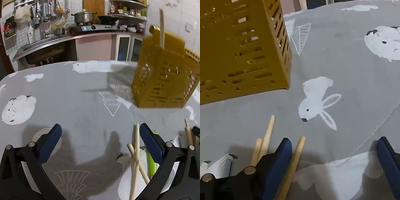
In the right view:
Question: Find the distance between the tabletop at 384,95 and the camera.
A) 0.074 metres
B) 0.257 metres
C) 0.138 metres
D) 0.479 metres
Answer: C

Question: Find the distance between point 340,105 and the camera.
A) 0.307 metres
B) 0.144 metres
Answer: B

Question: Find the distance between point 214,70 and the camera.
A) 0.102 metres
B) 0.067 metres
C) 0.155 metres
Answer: C

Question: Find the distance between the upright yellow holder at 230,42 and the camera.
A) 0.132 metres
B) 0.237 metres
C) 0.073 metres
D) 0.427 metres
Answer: A

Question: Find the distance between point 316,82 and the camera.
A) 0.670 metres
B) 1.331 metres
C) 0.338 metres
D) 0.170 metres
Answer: D

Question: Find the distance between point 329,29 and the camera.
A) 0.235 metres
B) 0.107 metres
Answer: A

